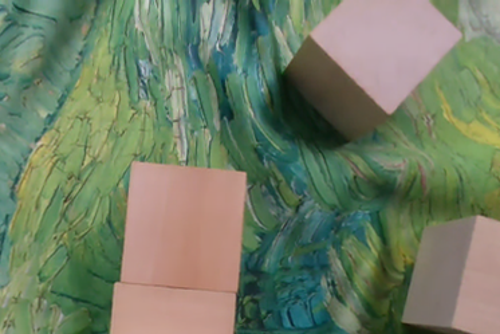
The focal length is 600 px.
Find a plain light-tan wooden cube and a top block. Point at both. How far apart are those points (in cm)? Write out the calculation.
Plain light-tan wooden cube: at (497, 272), depth ≈ 30.6 cm
Top block: at (188, 200), depth ≈ 29.9 cm
Gap in the image plane ≈ 16.0 cm
Depth gap = 30.6 - 29.9 = 0.7 cm
Total distance = √(gap in the image plane² + depth gap²) = √(16.0² + 0.7²) = 16.0 cm
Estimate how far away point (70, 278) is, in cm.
34.6
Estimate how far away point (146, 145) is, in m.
0.36
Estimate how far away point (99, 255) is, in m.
0.35
